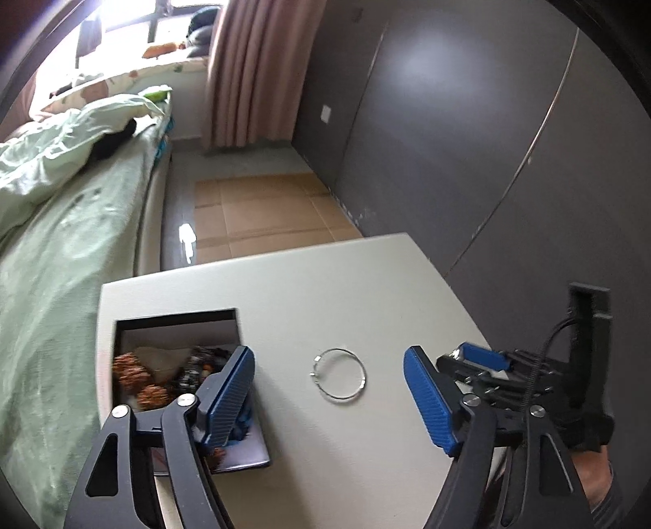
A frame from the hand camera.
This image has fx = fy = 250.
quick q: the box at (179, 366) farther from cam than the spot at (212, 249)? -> no
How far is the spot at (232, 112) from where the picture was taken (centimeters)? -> around 111.5 cm
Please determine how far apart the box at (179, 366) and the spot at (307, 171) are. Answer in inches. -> around 54.3 in
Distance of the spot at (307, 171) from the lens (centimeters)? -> around 135.5 cm
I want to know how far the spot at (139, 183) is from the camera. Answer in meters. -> around 0.421 m
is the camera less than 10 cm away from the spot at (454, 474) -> yes
